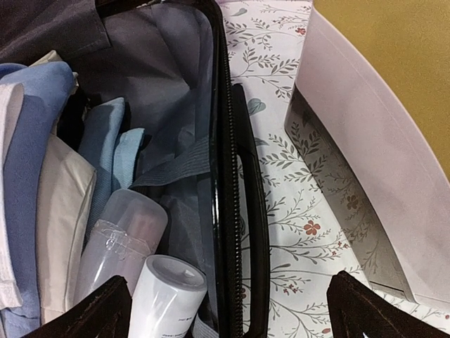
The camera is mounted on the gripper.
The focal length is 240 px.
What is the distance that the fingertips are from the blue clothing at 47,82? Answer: 18.6 cm.
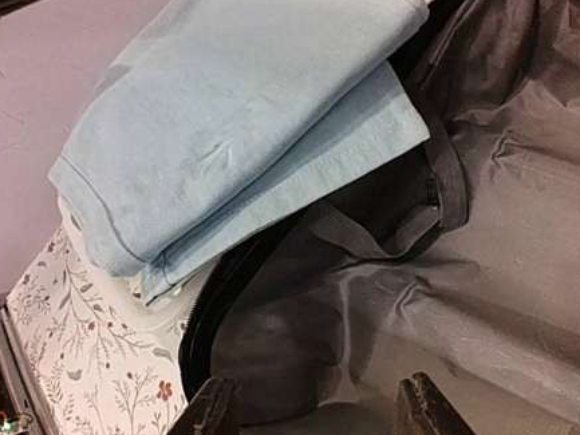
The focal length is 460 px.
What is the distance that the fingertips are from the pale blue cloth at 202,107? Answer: 24.8 cm.
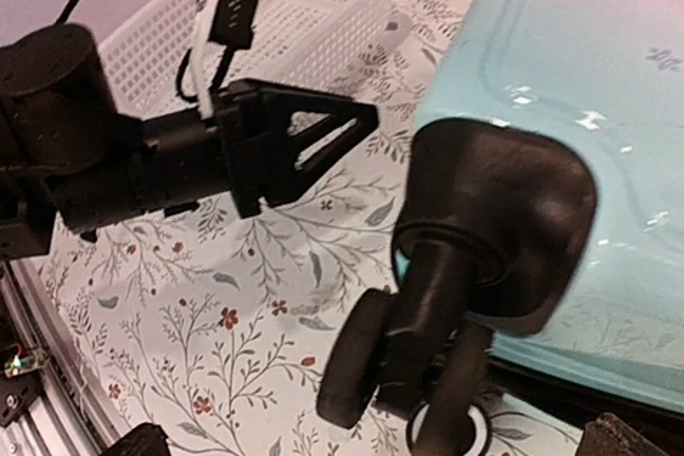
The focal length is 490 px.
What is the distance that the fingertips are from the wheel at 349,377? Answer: 5.9 cm.
